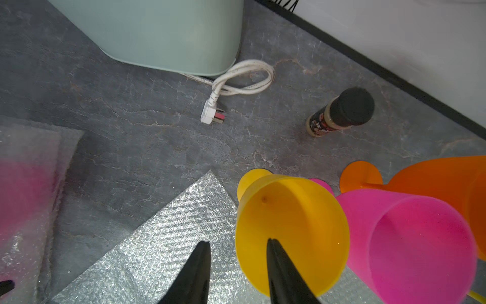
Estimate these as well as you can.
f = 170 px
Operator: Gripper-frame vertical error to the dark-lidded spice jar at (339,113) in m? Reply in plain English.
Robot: Estimate: 0.038 meters up.
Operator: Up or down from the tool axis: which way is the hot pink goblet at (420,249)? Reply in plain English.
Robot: For pointing at the hot pink goblet at (420,249), the required vertical shift in the gripper's frame is down.
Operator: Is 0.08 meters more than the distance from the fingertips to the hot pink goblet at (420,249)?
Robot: No.
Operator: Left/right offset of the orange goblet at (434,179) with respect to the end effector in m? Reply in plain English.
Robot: Something like 0.191 meters to the right.
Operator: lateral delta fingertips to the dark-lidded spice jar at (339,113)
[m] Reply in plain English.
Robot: Roughly 0.114 meters to the right for the dark-lidded spice jar at (339,113).
